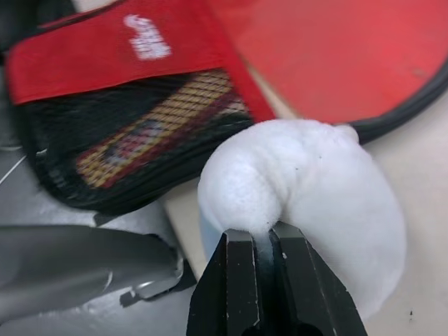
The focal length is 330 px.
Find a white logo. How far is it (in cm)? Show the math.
Location: (149, 45)
Edges: (132, 46), (157, 28)
Span in the image = √((157 − 132)² + (46 − 28)²) = 31 px
Actual span ≈ 1.8 cm
Distance from the camera = focal length × actual span / span in the image = 330 × 1.8 / 31 = 19.2 cm
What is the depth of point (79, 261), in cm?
39.7
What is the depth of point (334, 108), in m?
0.195
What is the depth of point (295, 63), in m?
0.201
